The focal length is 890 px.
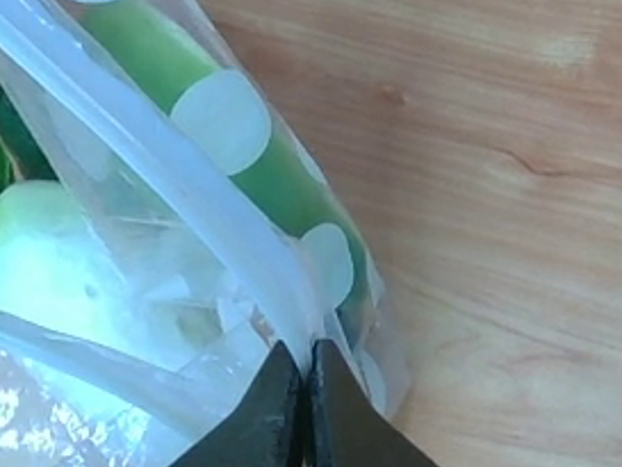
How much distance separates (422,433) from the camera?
316 mm

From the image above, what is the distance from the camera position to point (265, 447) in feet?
0.32

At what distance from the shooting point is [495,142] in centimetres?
32.3

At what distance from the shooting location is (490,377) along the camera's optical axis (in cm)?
31.4

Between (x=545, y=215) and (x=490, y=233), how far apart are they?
0.067 ft

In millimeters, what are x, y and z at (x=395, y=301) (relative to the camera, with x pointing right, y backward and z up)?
(31, -322, -25)

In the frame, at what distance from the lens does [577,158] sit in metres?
0.32

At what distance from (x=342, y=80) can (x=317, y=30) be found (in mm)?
22

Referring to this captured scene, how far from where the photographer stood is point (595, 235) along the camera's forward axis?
31.4 cm

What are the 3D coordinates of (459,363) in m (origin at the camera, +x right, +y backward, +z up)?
(0.053, -0.316, -0.047)

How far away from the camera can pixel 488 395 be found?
12.35 inches

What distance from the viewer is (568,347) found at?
1.021 ft

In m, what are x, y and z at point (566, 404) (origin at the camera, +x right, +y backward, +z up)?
(0.090, -0.309, -0.060)

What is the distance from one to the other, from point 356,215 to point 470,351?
0.212 feet

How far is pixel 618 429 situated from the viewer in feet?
1.00
